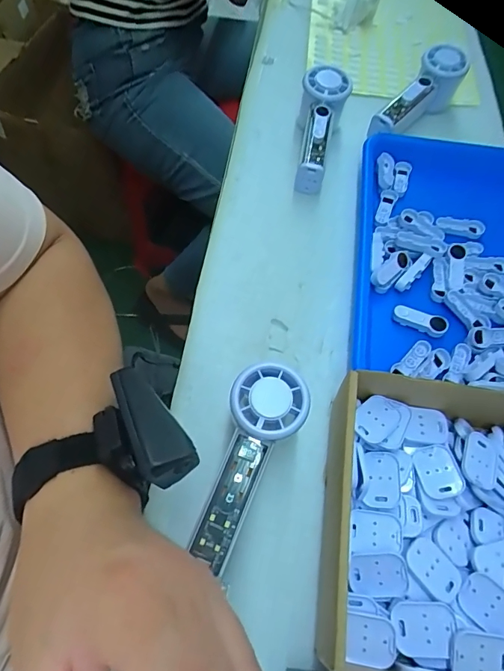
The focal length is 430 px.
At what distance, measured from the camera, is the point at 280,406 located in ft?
1.019

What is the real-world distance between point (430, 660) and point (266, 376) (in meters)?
0.205

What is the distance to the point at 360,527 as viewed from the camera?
1.028ft

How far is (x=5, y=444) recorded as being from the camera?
277 mm

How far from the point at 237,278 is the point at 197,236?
713 mm

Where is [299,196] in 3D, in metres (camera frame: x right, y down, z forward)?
(0.055, -0.161, 0.495)

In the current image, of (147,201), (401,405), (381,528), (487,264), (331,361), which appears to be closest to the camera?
(381,528)

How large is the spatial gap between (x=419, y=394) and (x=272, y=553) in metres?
0.168

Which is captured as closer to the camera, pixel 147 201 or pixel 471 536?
pixel 471 536

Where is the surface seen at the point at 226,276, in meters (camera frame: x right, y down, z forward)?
(-0.026, -0.061, 0.442)

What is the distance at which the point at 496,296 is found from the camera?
41.6 cm

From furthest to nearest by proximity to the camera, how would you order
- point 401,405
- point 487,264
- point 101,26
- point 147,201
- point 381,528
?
1. point 147,201
2. point 101,26
3. point 487,264
4. point 401,405
5. point 381,528

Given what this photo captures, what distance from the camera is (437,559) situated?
11.86 inches

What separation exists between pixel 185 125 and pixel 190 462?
2.521 feet

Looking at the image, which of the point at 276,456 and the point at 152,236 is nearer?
the point at 276,456

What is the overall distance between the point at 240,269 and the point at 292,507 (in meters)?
0.235

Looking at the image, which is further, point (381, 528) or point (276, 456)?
point (276, 456)

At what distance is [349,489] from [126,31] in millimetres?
803

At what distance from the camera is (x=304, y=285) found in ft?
1.430

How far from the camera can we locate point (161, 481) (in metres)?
0.233

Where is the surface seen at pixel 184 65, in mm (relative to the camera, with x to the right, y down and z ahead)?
(-142, -566, 900)

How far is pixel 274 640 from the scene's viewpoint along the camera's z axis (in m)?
0.302

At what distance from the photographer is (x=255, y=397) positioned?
31.3cm
